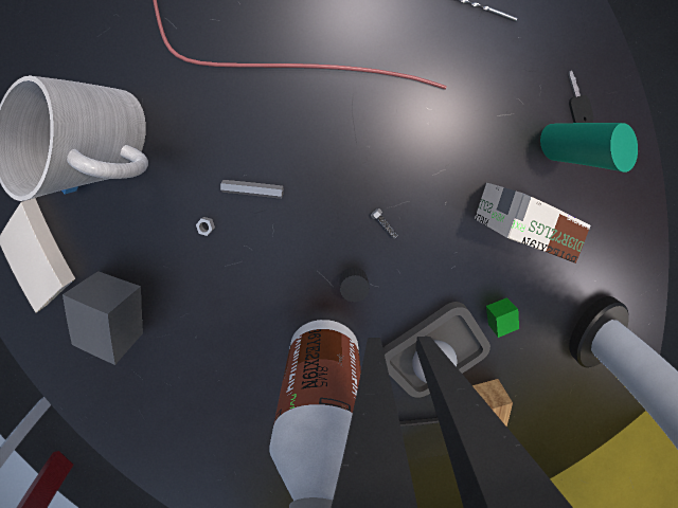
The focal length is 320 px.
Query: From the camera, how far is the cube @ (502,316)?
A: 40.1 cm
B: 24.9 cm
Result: B: 24.9 cm
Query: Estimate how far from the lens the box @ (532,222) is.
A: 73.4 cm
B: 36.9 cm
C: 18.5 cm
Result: C: 18.5 cm
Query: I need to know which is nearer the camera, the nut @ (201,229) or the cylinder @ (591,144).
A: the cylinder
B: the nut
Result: A: the cylinder
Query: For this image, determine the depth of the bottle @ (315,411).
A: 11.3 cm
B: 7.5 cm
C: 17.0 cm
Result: C: 17.0 cm
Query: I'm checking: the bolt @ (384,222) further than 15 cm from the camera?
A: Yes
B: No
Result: A: Yes
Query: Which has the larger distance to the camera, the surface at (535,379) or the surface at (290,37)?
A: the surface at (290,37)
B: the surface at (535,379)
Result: B: the surface at (535,379)
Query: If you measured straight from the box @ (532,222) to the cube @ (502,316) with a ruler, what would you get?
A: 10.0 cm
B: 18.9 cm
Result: A: 10.0 cm
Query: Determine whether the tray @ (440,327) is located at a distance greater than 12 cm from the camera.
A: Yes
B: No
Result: A: Yes
